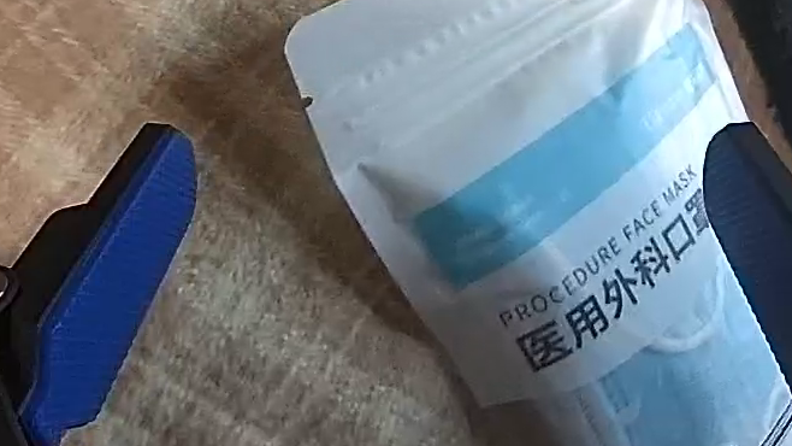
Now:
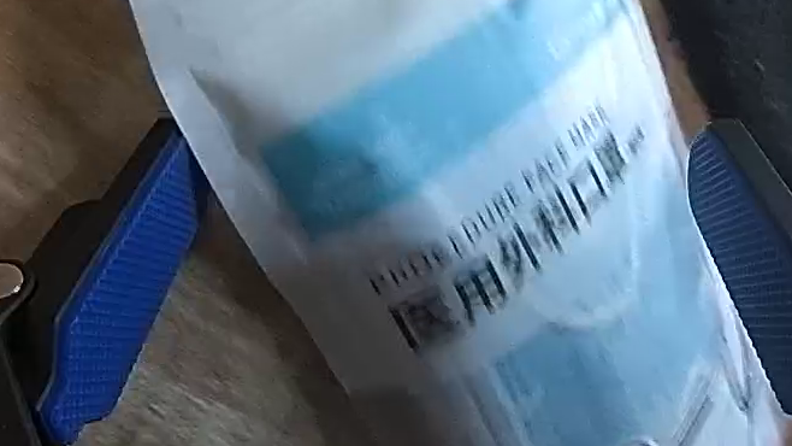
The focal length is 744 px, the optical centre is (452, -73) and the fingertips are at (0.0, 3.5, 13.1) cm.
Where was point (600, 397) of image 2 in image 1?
[691, 409]
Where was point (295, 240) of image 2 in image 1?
[441, 288]
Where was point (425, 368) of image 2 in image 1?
[544, 384]
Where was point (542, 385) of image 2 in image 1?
[640, 399]
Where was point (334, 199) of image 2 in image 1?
[471, 255]
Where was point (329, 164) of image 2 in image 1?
[468, 228]
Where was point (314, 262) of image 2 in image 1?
[456, 303]
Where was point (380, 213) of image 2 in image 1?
[508, 264]
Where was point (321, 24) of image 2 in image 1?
[457, 119]
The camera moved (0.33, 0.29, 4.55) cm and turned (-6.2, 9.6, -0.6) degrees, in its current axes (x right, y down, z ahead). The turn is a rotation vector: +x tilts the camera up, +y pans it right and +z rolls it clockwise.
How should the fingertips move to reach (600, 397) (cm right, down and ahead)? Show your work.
Match in image 1: (691, 409)
Lens distortion: too large to triangulate
Depth: about 14.8 cm
Right of the camera: about 3.5 cm
Down from the camera: about 11.1 cm
Offset = (right, down, depth) - fingertips = (3.5, 11.1, 14.8) - (0.0, 3.5, 13.1) = (3.5, 7.6, 1.7) cm
Between the fingers? no
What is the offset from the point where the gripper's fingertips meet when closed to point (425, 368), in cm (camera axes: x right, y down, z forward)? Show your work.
Match in image 1: (544, 384)
Lens distortion: too large to triangulate
Depth: about 12.9 cm
Right of the camera: about -0.5 cm
Down from the camera: about 8.7 cm
Offset = (right, down, depth) - fingertips = (-0.5, 8.7, 12.9) - (0.0, 3.5, 13.1) = (-0.5, 5.2, -0.2) cm
Between the fingers? no
